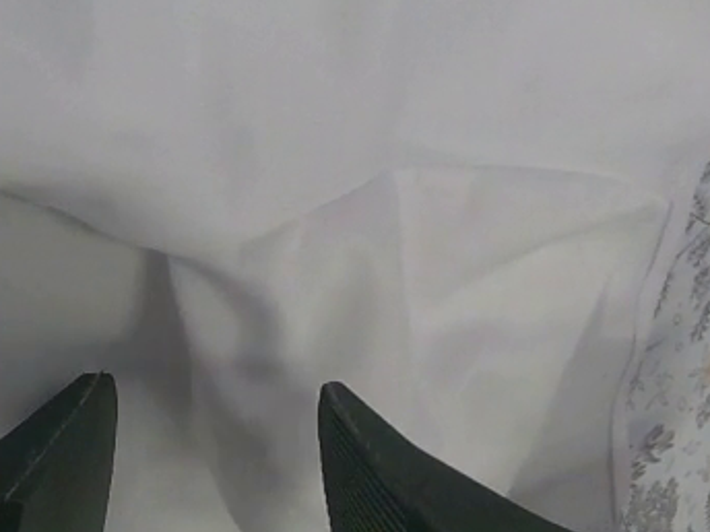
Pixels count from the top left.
Which has the larger depth value, the spot at pixel (x=221, y=254) or the spot at pixel (x=46, y=15)?
The spot at pixel (x=221, y=254) lies farther out.
Which has the larger depth value, the spot at pixel (x=273, y=258) or the spot at pixel (x=547, y=42)?
The spot at pixel (x=547, y=42) lies farther out.
Which has the larger depth value, the spot at pixel (x=422, y=382) or the spot at pixel (x=316, y=170)?
The spot at pixel (x=422, y=382) lies farther out.
The spot at pixel (x=481, y=95) is how far from the camera? Round it.
Its depth is about 21 centimetres.
